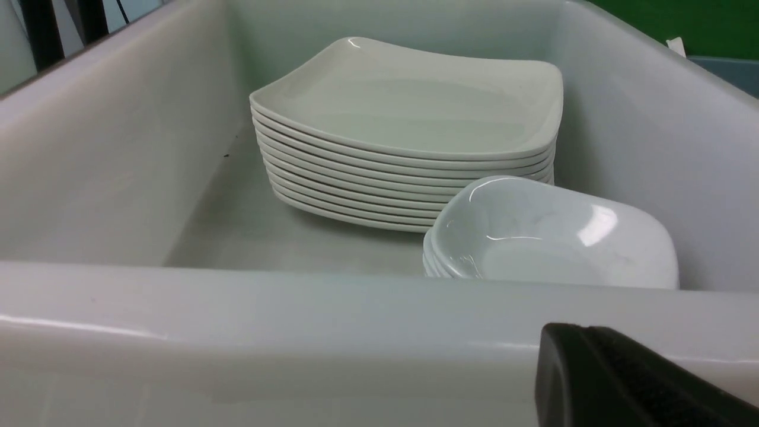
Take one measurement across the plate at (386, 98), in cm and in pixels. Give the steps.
True size: about 24.3 cm
Edges: (272, 82), (560, 120)
Size in pixels = sqrt((560 - 272)^2 + (120 - 82)^2) = 290 px
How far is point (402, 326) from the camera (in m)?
0.142
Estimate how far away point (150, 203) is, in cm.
38.8
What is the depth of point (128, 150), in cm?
35.2
